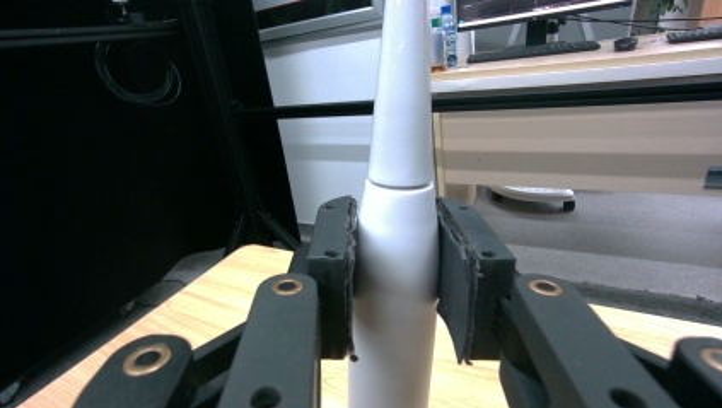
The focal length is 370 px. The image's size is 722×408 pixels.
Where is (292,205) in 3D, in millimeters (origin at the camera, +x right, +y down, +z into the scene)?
(-301, 8, 1639)

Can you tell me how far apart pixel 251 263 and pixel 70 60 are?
0.989 m

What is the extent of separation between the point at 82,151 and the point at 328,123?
32.82 inches

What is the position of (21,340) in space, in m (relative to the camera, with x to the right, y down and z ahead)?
(-0.944, 0.380, 1.021)

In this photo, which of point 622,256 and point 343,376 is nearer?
point 343,376

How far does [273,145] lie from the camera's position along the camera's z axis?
1.515 metres

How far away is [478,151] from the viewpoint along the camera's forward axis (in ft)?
4.248

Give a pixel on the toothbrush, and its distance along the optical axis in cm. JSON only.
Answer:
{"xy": [398, 222], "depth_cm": 8.9}

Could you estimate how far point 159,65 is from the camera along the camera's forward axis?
4.260ft

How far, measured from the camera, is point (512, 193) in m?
1.713

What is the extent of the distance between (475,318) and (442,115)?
51.16 inches

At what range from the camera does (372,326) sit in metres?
0.097

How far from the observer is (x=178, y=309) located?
48.3 cm

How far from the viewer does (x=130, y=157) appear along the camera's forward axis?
1.244 meters

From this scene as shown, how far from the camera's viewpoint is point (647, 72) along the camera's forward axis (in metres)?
0.972

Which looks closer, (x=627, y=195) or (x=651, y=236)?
(x=651, y=236)

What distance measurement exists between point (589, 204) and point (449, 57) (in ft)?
3.120

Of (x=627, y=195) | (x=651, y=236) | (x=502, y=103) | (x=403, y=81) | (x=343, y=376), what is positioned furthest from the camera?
(x=627, y=195)
